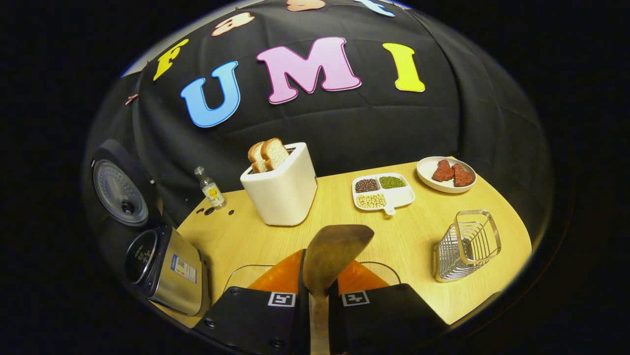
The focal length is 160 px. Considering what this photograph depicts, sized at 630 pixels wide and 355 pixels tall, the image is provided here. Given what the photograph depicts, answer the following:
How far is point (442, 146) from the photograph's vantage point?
0.627 meters

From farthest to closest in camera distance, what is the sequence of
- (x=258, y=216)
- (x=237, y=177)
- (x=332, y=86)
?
(x=237, y=177)
(x=332, y=86)
(x=258, y=216)

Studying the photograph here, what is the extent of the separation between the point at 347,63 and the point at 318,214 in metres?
0.627

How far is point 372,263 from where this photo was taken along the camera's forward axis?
226mm

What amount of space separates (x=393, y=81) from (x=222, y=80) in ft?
2.352

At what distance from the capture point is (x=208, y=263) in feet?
0.936

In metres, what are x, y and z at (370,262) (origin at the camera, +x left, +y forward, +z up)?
(-0.097, 0.230, -0.168)

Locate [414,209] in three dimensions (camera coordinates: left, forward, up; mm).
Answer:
(-234, 316, -84)

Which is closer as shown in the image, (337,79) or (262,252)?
(262,252)

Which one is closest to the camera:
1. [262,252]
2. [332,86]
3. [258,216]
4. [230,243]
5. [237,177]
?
[262,252]

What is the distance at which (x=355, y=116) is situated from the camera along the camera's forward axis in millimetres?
567

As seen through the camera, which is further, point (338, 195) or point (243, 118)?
point (243, 118)

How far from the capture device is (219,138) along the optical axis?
57.7cm

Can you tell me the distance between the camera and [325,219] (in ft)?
1.221

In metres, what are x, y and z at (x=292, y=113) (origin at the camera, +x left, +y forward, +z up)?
(0.084, 0.555, 0.276)

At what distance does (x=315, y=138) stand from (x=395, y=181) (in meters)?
0.348

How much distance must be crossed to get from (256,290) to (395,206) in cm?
35.0

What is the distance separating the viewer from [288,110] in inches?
21.60

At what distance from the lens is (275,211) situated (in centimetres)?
35.5

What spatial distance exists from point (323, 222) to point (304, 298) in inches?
12.14

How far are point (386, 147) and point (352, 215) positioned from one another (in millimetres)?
426

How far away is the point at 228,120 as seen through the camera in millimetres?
545

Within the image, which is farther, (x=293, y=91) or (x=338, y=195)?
(x=293, y=91)
